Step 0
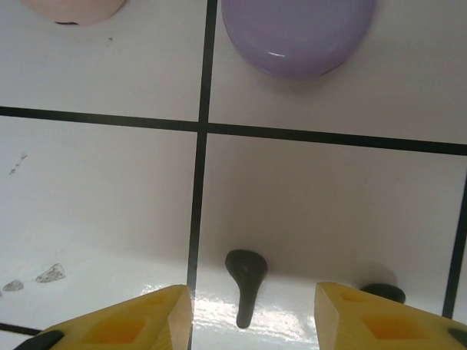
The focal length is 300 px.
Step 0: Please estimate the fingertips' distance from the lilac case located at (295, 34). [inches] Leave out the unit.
3.2

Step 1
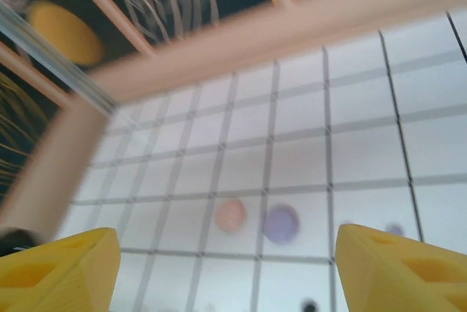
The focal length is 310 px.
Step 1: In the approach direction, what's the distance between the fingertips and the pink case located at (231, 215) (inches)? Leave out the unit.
11.5

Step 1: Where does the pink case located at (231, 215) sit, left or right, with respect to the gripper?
right

